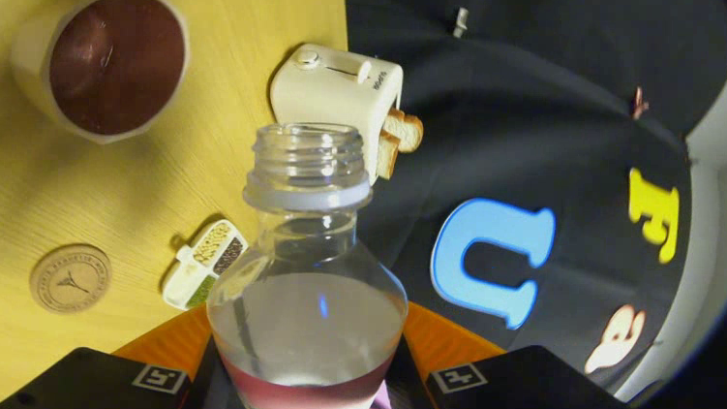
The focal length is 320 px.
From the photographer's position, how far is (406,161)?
748 mm

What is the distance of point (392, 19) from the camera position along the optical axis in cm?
85.7

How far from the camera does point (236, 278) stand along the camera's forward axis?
0.293 ft

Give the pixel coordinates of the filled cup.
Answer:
(111, 64)

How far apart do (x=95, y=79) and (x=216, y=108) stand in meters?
0.188

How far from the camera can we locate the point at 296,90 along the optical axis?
0.361 meters

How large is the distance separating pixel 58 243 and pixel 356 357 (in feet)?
0.859

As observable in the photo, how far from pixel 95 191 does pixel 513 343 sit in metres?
0.794

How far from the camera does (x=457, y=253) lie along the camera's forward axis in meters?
0.673

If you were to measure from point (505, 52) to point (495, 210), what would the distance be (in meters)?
0.588

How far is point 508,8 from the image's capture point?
27.50 inches

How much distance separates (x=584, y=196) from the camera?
73.0 cm

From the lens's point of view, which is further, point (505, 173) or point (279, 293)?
point (505, 173)

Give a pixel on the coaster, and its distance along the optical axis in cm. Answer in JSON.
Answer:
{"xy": [71, 279], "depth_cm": 18.9}

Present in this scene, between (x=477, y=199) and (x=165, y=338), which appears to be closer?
(x=165, y=338)

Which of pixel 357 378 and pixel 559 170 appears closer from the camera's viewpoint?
pixel 357 378

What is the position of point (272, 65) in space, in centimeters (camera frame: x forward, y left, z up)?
(37.8, 12.0, 21.5)

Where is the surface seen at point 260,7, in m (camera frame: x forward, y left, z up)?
(0.294, 0.115, 0.268)

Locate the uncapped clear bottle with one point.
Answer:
[306, 288]

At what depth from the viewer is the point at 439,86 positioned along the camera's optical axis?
83.8 cm
